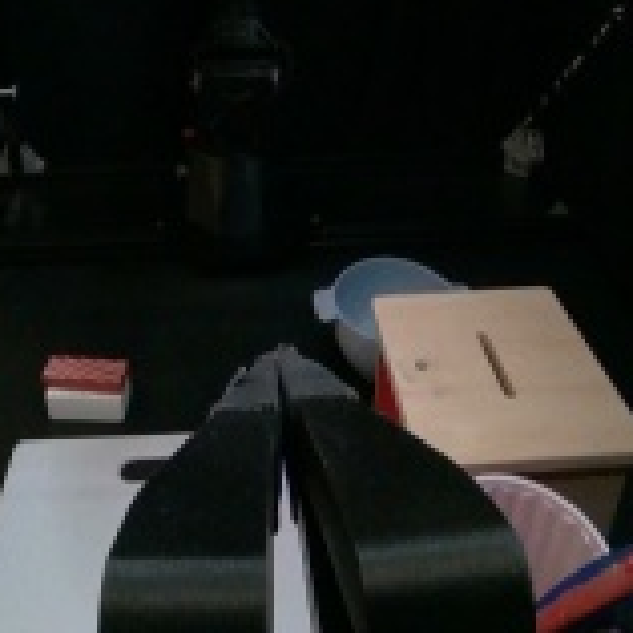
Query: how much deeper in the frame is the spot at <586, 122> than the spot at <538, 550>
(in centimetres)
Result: 44.5
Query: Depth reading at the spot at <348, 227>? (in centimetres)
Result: 82.5
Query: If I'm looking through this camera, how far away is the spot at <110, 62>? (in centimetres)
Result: 83.8
